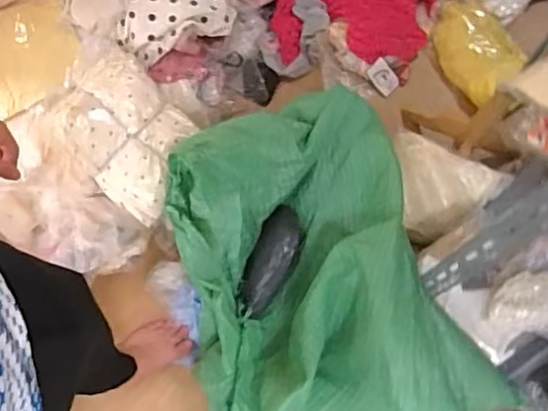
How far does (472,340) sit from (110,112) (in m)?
0.911

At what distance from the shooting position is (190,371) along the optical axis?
1.308 meters

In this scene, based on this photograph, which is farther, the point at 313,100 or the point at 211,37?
the point at 211,37

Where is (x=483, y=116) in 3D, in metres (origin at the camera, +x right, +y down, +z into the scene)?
(0.487, -0.209, 1.429)

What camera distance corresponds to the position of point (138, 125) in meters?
1.324

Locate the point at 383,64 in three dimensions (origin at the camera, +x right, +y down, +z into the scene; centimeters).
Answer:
(28.2, -36.4, 156.0)

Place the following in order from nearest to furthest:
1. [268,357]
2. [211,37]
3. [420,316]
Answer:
[420,316] < [268,357] < [211,37]

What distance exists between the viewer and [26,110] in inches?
52.08

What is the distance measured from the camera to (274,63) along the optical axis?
1577 millimetres

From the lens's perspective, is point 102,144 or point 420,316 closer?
point 420,316

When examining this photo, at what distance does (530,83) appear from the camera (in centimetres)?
72.0

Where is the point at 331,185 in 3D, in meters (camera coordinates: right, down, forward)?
(0.126, -0.044, 1.334)

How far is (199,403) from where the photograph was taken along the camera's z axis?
1298 millimetres

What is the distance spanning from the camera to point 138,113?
132.8 centimetres

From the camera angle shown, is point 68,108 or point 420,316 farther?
point 68,108

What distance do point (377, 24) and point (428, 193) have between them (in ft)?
1.580

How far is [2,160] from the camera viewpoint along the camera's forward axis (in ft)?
2.246

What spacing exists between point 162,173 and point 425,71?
760 millimetres

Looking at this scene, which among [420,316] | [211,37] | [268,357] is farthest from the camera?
[211,37]

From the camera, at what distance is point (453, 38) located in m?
1.592

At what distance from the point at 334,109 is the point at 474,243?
41.4cm

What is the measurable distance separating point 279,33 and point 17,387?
51.06 inches

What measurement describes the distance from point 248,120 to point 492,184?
0.566 meters
